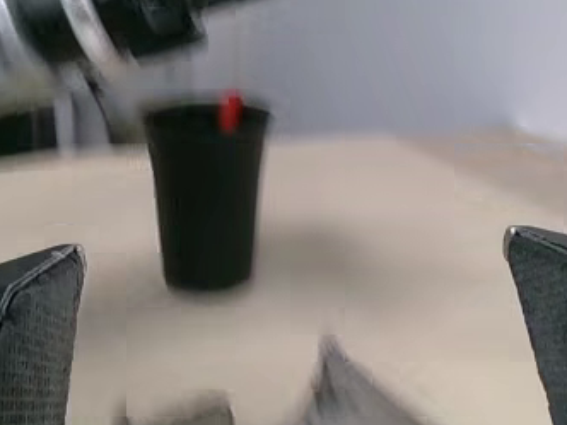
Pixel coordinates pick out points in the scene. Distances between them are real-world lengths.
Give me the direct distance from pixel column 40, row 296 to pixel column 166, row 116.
35.5 cm.

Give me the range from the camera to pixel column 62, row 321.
8.7 cm.

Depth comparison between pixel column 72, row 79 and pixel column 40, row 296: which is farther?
Pixel column 72, row 79.

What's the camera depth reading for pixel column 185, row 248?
40.9 cm.

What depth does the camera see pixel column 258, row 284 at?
44.3 cm.

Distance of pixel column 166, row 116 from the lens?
42.3 cm.

